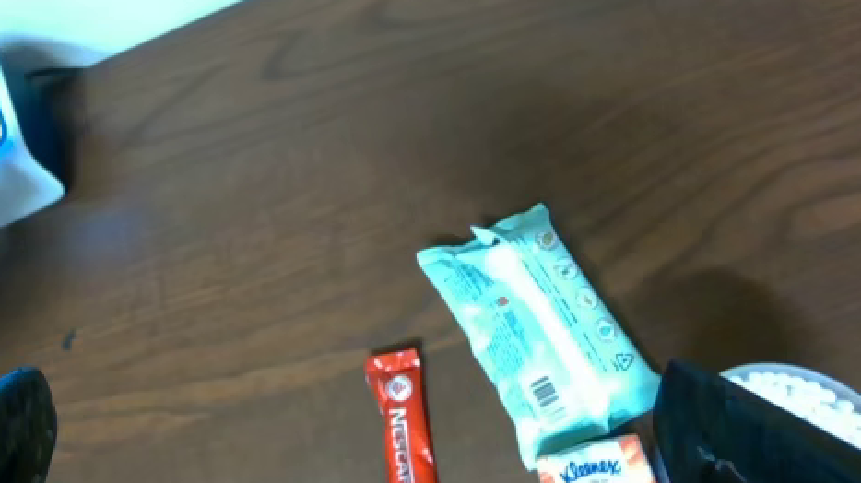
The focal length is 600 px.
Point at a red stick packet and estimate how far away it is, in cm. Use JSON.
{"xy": [395, 367], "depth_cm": 36.5}
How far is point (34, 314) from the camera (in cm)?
47.4
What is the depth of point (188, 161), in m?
0.491
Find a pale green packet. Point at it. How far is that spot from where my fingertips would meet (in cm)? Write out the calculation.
Where the fingertips would meet: pixel (341, 418), depth ≈ 9.5 cm
Pale green packet: pixel (576, 382), depth ≈ 31.9 cm
Forward = object depth - fingertip depth = 31.9 - 9.5 = 22.4 cm
Right of the fingertips ≈ 12.5 cm
Down from the fingertips ≈ 6.4 cm
Total distance = sqrt(forward^2 + right^2 + down^2) = sqrt(22.4^2 + 12.5^2 + 6.4^2) = 26.4 cm
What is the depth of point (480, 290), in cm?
35.0
